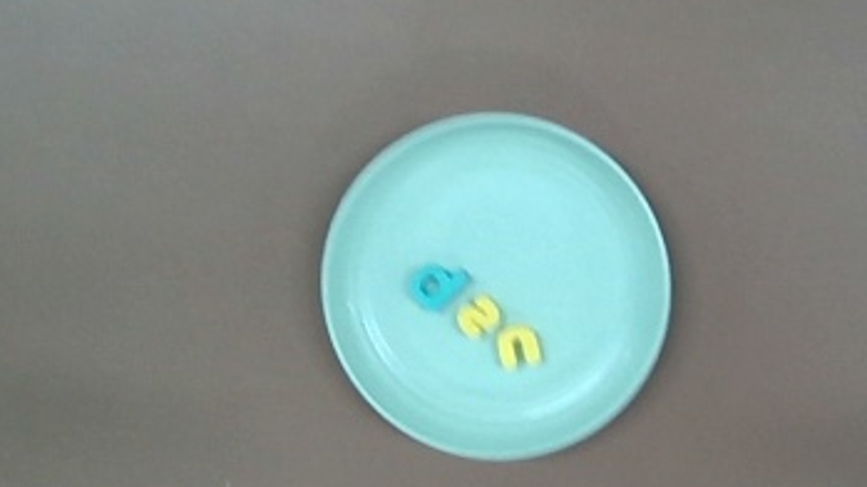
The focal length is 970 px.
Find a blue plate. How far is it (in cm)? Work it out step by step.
Pixel: (495, 269)
Opposite edges: (321, 286), (669, 286)
Span in the image = 669 - 321 = 348 px
Actual span ~ 19.9 cm
Depth = focal length * actual span / span in the image = 970 * 19.9 / 348 = 55.5 cm
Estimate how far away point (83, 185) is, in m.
0.570
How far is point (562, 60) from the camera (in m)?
0.553
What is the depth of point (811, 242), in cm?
56.6
